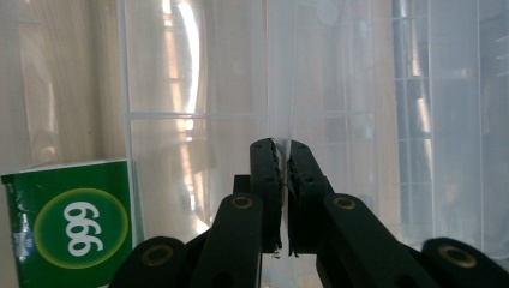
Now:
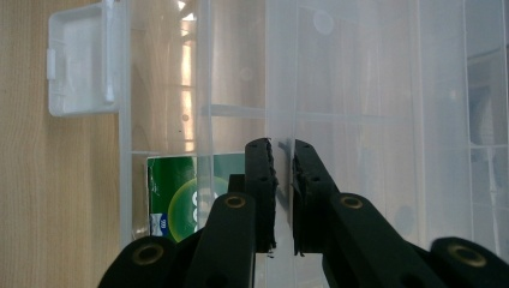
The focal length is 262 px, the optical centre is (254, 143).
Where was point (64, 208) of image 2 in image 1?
out of view
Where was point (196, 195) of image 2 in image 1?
[69, 208]
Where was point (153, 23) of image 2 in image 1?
[48, 14]
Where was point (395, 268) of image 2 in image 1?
on the gripper
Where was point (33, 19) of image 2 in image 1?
out of view
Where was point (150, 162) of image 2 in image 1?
[7, 179]
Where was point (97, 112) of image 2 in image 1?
out of view
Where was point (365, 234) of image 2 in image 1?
on the gripper
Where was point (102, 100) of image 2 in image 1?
out of view
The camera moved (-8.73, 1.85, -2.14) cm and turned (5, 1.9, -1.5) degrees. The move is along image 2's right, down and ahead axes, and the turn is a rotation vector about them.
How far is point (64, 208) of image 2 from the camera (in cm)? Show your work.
Match in image 1: out of view, so can't triangulate
Estimated depth ≈ 21.2 cm
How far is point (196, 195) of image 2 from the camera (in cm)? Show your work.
Match in image 1: (69, 208)
Lens distortion: small
Without the rotation = (69, 208) rotated by (-5, -1.9, 1.5) degrees = (49, 230)
Parallax in x = 49 − 196 = -147 px
Pixels from centre = 49 − 254 = -205 px
Depth = (focal length × move right − pixels from centre × move ahead) / parallax = (262 × (-8.73) − (-205) × (-2.14)) / (-147) = (-2287.26 − 438.7) / (-147) = -2725.96 / (-147) = 18.5 cm
